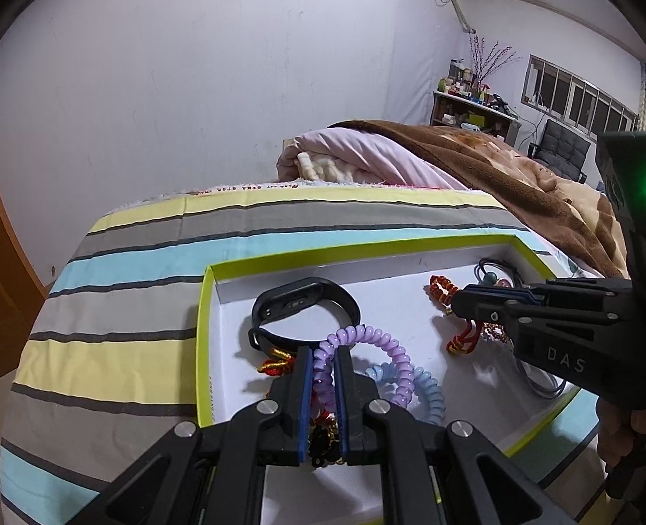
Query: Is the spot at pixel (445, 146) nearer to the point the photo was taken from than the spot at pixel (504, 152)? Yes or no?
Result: Yes.
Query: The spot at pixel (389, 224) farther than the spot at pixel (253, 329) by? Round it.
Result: 13 cm.
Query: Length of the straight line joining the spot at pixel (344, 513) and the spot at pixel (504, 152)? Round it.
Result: 130 cm.
